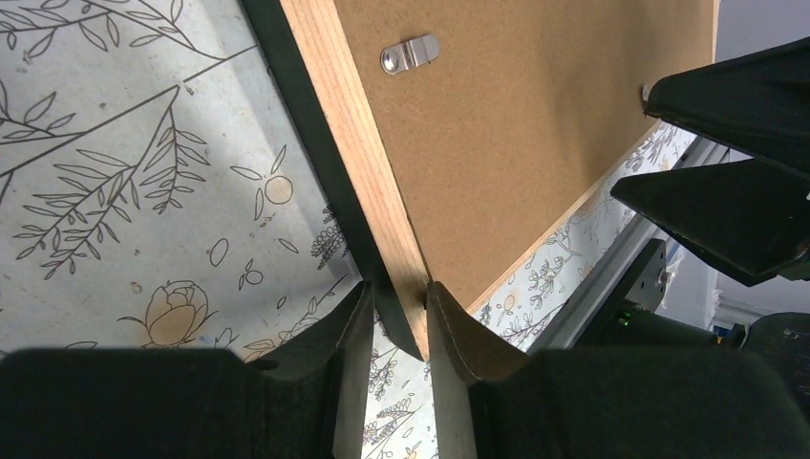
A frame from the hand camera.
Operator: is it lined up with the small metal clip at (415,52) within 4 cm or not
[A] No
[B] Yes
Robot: A
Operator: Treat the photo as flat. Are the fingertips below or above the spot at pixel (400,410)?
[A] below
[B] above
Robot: B
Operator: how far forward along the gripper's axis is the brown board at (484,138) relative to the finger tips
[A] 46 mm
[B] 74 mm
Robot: A
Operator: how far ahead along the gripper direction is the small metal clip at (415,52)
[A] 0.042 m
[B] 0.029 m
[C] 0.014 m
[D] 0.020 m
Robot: A
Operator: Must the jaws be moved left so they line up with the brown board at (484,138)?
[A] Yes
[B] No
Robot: B
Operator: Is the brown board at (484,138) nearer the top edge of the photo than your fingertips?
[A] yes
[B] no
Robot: A
